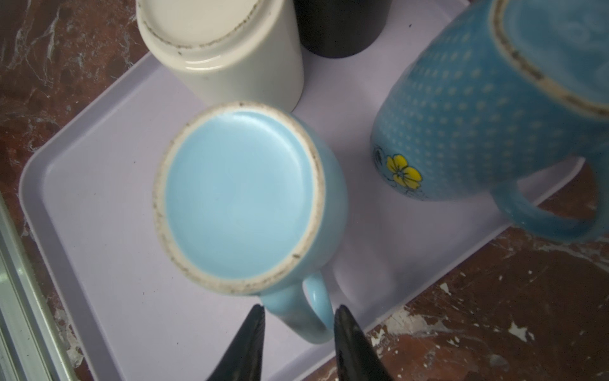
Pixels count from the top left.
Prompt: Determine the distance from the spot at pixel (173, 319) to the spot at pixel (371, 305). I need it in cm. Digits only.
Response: 15.6

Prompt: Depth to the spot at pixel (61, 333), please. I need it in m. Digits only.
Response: 0.190

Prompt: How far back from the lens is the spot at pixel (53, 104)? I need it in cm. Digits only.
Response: 21.7

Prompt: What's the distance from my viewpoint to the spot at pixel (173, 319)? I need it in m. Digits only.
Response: 0.173

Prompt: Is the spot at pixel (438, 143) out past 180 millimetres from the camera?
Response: No.

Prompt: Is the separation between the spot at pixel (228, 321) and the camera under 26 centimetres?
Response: Yes.

